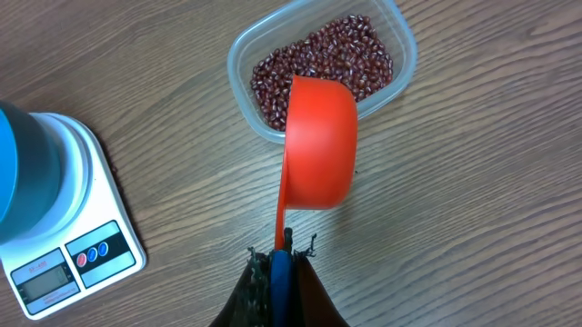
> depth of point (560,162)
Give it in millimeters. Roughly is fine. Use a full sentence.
The distance between the lens and point (560,162) is 292 mm.
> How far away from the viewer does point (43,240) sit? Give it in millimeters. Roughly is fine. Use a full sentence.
By my estimate, point (43,240) is 326 mm from the camera.
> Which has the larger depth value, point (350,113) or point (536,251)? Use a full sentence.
From the camera's viewpoint, the farther of point (350,113) and point (536,251) is point (536,251).
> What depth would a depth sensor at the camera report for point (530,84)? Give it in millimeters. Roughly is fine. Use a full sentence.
Point (530,84) has a depth from the camera of 302 mm.
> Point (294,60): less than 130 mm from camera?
no
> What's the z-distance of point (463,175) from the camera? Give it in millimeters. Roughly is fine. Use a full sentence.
Point (463,175) is at a depth of 301 mm.
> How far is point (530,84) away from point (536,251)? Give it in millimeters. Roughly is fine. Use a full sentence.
Point (536,251) lies at a distance from point (530,84) of about 168 mm.
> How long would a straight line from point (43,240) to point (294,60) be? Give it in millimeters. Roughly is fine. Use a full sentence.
The distance from point (43,240) to point (294,60) is 339 mm.
